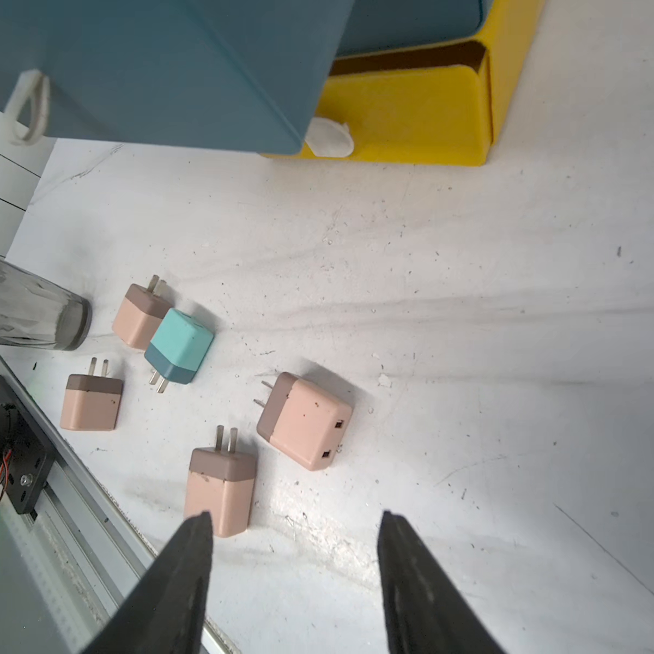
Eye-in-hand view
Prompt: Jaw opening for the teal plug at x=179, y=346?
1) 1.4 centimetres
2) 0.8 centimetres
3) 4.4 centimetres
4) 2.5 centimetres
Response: 3)

